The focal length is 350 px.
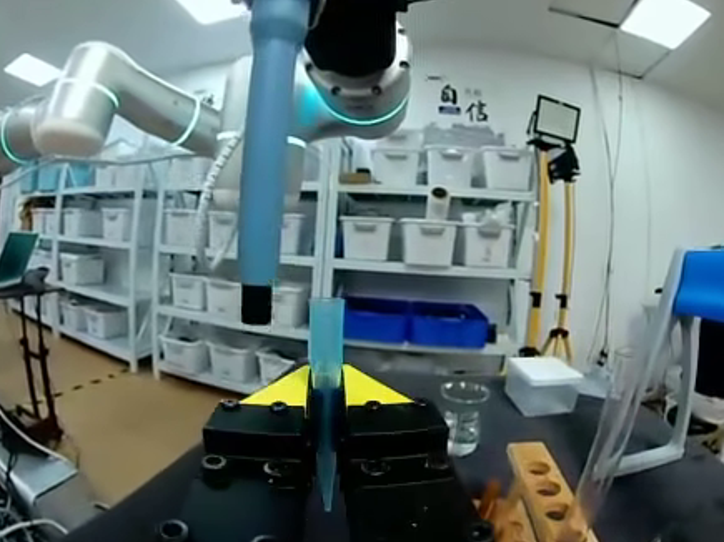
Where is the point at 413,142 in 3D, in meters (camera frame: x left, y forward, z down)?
(-0.310, 1.931, -0.741)

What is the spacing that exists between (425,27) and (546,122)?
126.9 cm

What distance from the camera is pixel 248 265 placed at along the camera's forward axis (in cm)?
7.7

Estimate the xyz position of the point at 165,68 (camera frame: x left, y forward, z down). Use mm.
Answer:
(1869, 2585, -1936)

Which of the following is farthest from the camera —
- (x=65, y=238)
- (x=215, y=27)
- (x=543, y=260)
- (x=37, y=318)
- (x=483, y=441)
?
(x=65, y=238)

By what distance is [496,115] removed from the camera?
88.23 inches

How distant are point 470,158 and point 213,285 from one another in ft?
5.496

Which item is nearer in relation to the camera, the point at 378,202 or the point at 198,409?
the point at 198,409

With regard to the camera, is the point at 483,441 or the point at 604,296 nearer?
the point at 483,441

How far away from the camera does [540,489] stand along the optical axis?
0.196 meters

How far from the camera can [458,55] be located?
2258 millimetres

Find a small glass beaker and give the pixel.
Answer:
(463, 414)

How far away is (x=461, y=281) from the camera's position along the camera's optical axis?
233.8cm

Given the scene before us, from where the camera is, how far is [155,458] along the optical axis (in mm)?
1247

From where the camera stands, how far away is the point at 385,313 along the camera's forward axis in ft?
7.144

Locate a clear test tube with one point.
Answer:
(613,436)

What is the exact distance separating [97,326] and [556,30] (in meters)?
4.258

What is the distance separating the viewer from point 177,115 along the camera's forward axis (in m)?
0.521

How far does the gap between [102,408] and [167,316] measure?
3.018 ft
